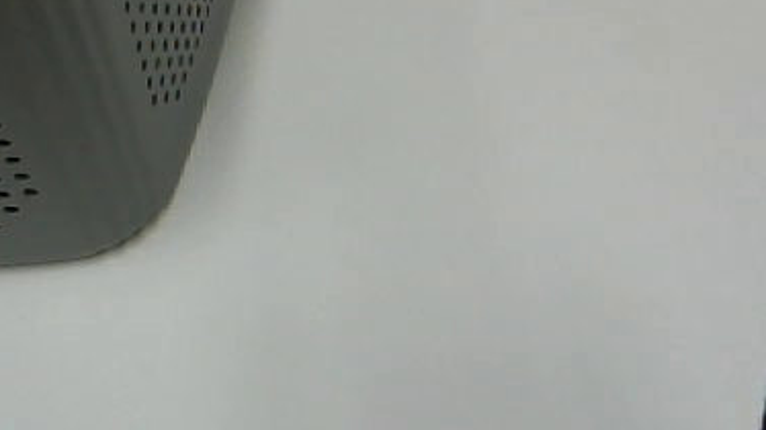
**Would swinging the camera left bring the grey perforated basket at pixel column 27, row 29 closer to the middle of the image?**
Yes

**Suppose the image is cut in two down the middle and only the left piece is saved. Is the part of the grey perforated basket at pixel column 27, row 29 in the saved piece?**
Yes

